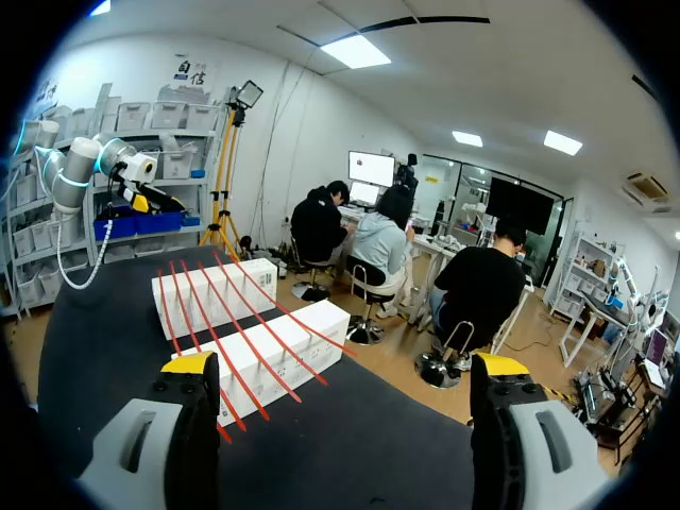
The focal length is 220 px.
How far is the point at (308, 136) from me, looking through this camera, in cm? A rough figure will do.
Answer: 277 centimeters
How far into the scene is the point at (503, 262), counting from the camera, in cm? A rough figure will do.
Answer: 90 centimeters
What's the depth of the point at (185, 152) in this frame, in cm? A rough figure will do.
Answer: 126 centimeters
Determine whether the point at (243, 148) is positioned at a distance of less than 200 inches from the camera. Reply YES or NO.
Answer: YES
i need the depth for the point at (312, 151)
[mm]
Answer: 2926 millimeters
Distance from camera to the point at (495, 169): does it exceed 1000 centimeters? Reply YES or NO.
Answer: NO
